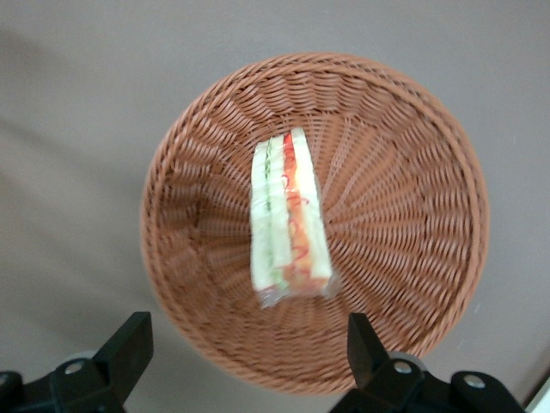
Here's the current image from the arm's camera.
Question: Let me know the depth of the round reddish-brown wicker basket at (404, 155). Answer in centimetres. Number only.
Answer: 30.8

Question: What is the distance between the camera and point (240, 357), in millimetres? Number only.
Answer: 306

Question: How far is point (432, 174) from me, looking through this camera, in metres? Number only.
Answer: 0.296

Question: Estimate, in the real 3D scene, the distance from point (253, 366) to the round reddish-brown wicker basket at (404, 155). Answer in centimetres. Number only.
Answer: 23.9

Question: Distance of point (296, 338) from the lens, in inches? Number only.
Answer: 13.1

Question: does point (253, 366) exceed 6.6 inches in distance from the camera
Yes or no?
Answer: Yes

